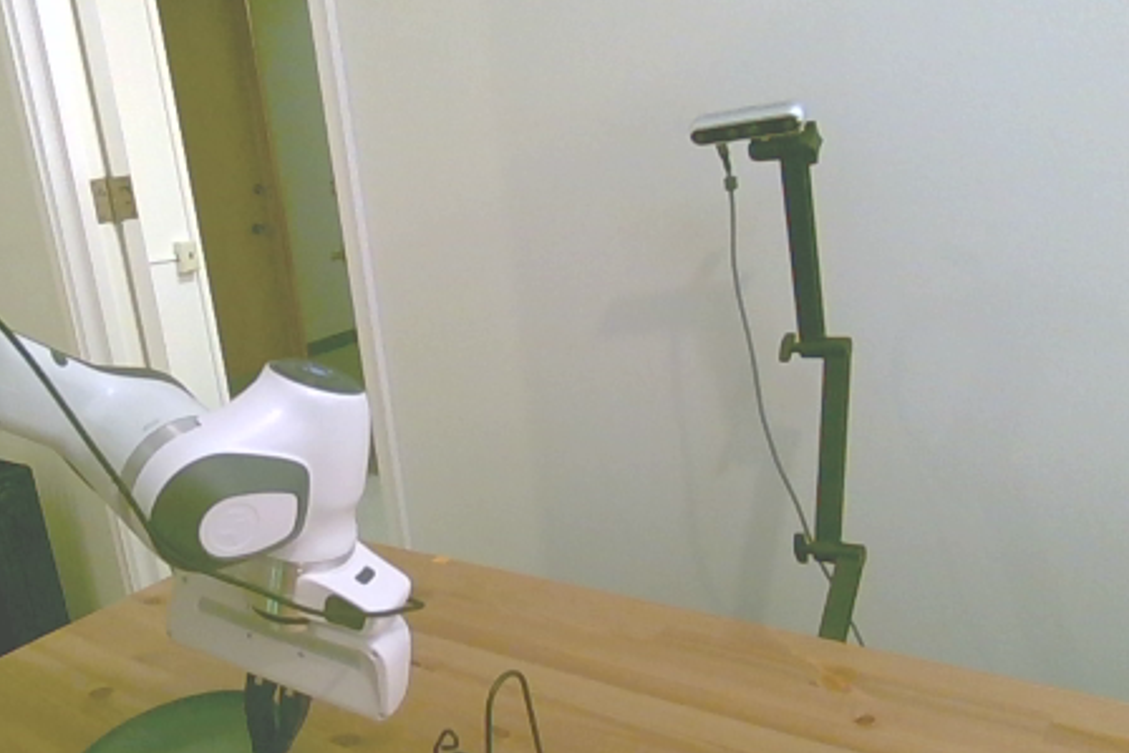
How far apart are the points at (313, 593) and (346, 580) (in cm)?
2.6
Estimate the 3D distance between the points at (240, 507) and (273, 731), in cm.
25.5
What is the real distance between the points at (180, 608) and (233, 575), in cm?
5.9
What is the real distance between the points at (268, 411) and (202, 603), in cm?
20.5
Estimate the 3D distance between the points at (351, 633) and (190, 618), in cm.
14.6
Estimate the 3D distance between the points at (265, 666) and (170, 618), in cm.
8.9
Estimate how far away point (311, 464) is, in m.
0.660
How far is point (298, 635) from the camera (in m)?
0.741
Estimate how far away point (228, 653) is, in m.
0.767
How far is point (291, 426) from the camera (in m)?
0.647
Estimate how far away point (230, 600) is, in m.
0.752
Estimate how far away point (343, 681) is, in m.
0.734
